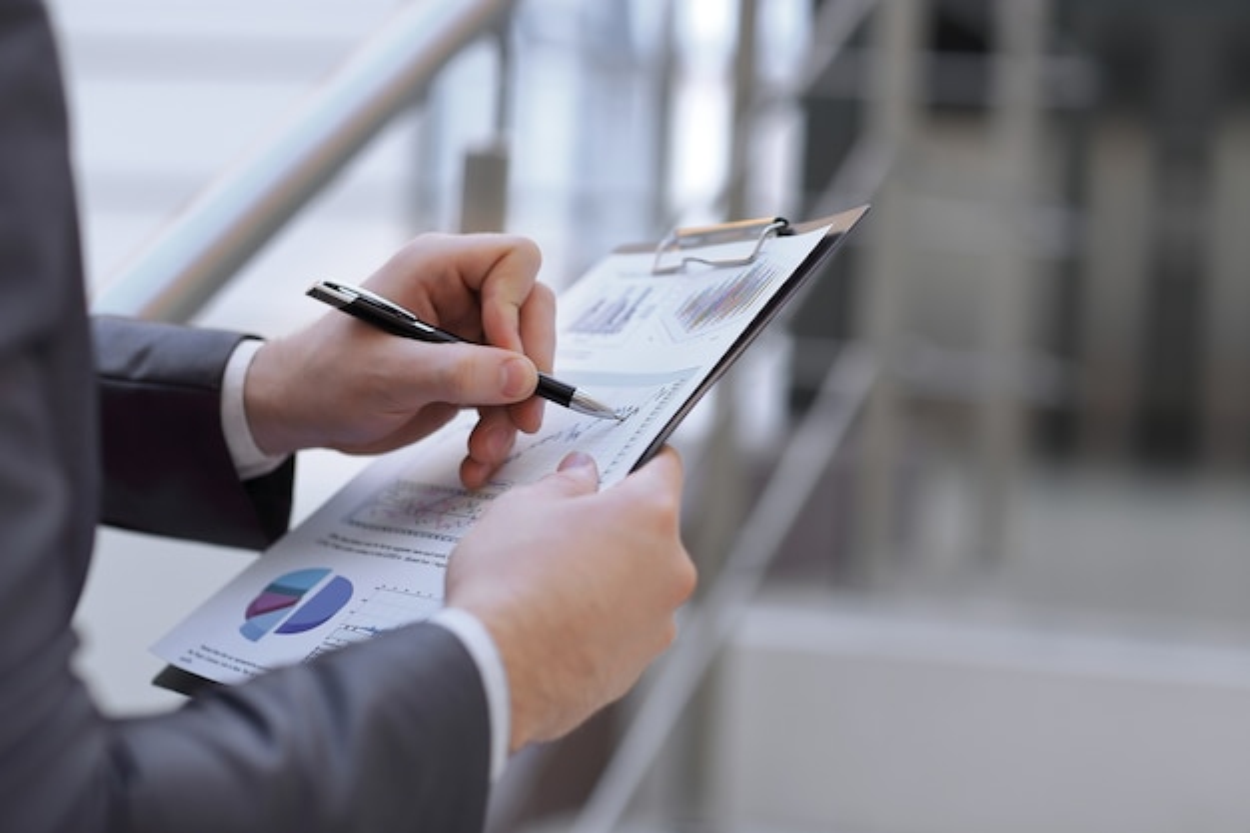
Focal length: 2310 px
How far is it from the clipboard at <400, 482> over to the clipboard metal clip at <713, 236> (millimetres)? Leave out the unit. 171
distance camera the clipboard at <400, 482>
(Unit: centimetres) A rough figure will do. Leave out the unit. 96
